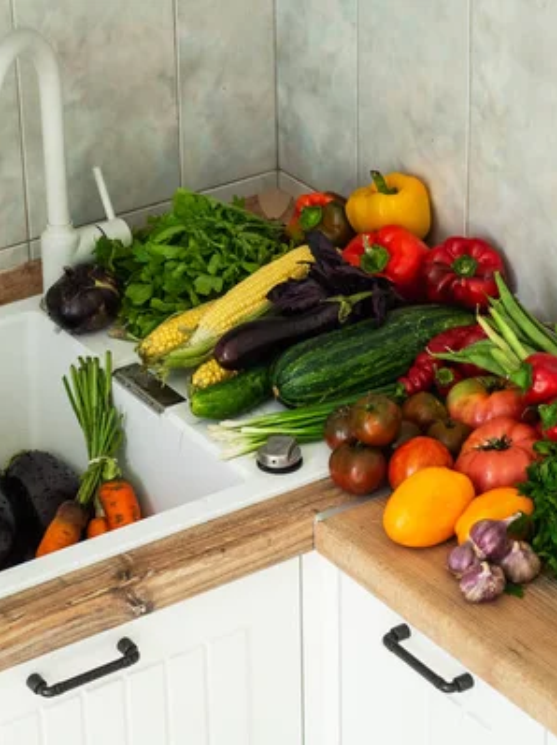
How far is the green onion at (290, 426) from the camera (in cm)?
223.4
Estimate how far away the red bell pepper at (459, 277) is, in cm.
236.6
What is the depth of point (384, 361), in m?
2.270
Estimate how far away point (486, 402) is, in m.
2.156
